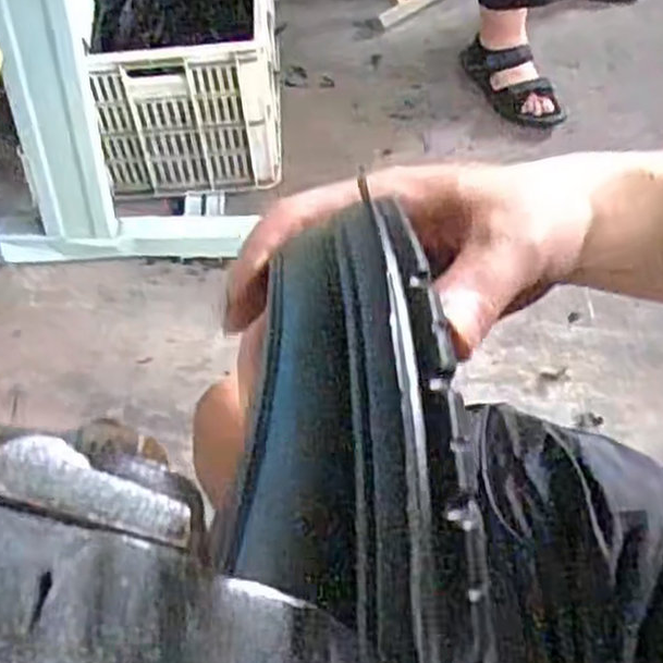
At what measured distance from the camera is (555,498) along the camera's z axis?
50.1 centimetres

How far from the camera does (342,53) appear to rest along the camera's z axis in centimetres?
180.3

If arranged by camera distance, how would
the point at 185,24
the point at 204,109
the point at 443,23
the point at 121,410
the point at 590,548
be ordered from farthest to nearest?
the point at 443,23
the point at 185,24
the point at 204,109
the point at 121,410
the point at 590,548

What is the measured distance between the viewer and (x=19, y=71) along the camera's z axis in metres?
1.151

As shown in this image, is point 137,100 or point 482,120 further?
point 482,120

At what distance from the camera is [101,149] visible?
4.616 ft

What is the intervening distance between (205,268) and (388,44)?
0.725 m

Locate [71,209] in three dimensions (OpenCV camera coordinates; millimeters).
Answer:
(-420, -197, 1341)

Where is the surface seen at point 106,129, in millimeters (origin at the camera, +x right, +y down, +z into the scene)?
(-376, -338, 1383)

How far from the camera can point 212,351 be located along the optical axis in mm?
1329

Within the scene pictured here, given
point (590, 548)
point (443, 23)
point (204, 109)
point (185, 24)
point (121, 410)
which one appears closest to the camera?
point (590, 548)

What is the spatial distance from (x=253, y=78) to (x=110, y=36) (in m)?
0.528

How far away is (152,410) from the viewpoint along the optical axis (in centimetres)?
125.4

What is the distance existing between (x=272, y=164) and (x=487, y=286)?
1.238 meters

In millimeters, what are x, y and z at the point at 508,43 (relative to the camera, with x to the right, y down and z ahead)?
(356, -581, 1707)

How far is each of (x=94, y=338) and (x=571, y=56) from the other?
122.3 cm

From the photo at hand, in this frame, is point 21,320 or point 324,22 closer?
point 21,320

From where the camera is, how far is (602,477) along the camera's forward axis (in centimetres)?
51.5

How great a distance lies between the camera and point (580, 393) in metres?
1.277

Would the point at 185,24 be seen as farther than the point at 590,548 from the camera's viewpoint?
Yes

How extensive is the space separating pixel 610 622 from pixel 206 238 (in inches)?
40.23

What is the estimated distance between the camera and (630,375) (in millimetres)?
1268

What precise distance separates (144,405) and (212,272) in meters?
0.271
